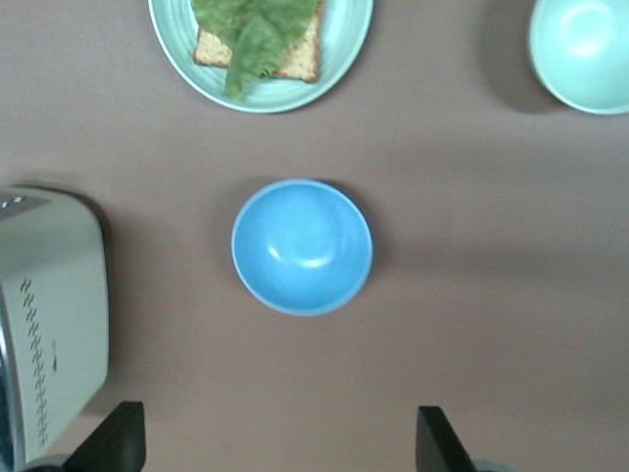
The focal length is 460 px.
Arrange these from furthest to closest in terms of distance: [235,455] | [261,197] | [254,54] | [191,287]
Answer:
[235,455] → [191,287] → [261,197] → [254,54]

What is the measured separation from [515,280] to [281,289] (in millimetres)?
250

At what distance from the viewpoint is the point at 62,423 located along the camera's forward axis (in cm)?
44.7

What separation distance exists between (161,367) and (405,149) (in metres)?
0.379

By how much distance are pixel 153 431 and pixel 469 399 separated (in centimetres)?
39.7

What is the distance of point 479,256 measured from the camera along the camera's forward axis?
490 mm

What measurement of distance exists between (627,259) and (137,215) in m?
0.520

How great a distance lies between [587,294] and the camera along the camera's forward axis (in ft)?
1.618

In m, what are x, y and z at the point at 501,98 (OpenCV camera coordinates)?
(0.178, -0.130, 0.445)

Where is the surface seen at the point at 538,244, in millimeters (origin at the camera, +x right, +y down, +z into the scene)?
(234, 9, 482)

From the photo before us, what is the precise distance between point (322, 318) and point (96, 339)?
0.819 feet

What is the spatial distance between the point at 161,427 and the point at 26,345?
25.8cm

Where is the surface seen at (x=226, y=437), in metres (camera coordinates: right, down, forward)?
(-0.112, 0.257, 0.576)

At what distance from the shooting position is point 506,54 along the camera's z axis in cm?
43.4

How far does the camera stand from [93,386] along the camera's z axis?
19.91 inches

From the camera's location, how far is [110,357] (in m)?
0.553

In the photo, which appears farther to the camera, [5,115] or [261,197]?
[5,115]

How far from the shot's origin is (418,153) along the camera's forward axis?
0.465 m

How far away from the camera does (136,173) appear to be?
19.22 inches

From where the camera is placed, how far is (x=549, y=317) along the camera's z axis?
503 millimetres

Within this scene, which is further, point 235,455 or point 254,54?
point 235,455

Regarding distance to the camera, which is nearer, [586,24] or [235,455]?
[586,24]

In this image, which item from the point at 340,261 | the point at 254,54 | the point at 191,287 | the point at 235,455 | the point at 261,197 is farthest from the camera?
the point at 235,455
